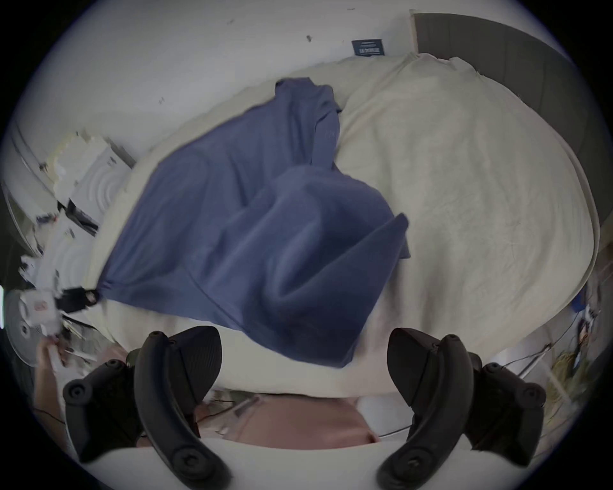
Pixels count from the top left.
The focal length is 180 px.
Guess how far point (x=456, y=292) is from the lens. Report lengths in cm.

11cm

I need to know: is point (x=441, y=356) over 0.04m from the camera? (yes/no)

yes

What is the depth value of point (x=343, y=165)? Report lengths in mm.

191mm

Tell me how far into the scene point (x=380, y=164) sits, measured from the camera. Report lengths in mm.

179mm

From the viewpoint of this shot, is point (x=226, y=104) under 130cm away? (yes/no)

yes

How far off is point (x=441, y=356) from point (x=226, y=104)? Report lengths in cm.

95cm

